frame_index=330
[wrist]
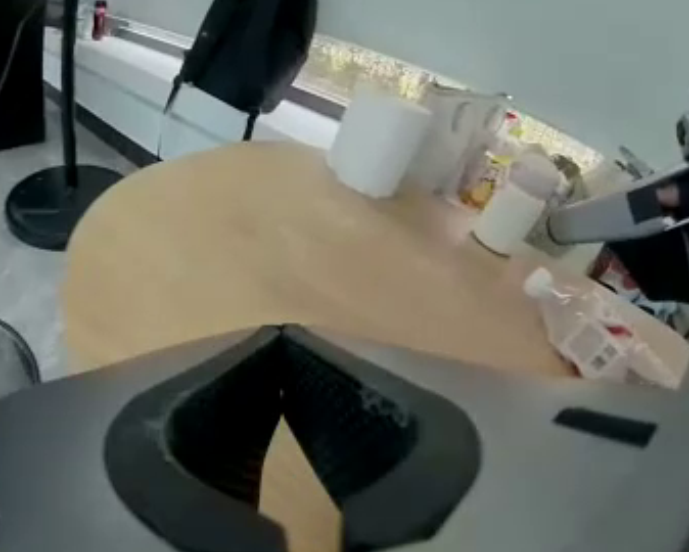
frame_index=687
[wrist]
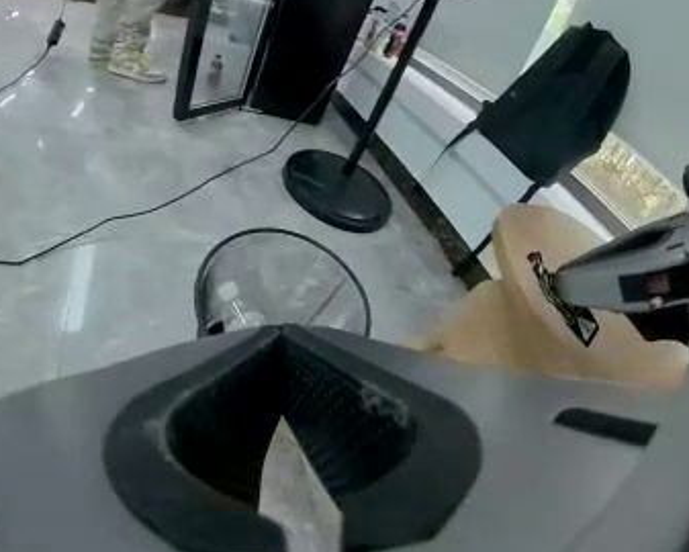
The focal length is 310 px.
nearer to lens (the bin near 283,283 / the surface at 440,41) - the bin near 283,283
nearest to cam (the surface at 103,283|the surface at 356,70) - the surface at 103,283
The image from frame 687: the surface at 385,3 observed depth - 47.7 inches
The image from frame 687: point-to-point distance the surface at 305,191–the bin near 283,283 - 18.9 inches
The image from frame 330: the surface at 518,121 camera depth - 26.7 inches
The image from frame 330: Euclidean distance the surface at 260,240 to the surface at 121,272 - 4.8 inches
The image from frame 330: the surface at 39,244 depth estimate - 21.7 inches
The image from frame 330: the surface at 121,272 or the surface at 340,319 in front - the surface at 121,272
